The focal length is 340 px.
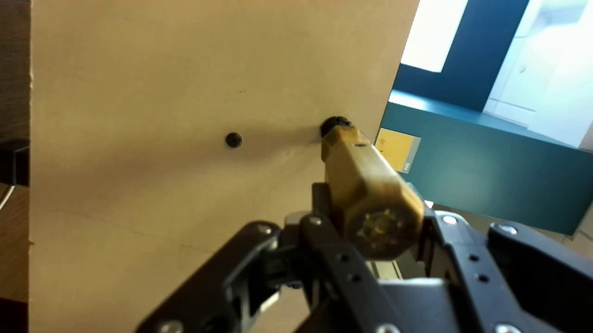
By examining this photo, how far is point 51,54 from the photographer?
266 mm

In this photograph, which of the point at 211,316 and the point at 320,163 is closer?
the point at 211,316

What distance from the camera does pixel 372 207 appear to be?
0.391 ft

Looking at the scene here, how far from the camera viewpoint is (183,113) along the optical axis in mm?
278

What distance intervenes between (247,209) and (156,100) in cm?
11.8

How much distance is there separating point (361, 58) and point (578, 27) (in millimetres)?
2706

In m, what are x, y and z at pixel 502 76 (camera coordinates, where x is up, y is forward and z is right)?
(0.747, 2.784, 1.662)

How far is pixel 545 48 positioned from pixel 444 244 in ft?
9.801

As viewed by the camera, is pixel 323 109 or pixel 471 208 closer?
pixel 323 109

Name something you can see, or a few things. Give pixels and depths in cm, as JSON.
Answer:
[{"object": "panel", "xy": [138, 115], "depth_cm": 27.9}]

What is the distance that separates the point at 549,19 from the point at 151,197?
3066 mm

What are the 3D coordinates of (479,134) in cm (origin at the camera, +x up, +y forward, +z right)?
(19.7, 206.4, 109.5)

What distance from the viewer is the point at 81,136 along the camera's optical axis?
11.12 inches

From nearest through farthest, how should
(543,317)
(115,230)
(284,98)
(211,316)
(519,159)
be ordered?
(211,316), (543,317), (284,98), (115,230), (519,159)

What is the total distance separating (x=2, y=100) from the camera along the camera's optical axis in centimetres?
88.4

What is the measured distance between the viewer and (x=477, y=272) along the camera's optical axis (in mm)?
92

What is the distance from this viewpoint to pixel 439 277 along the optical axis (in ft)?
0.379

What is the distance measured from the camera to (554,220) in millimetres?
2215
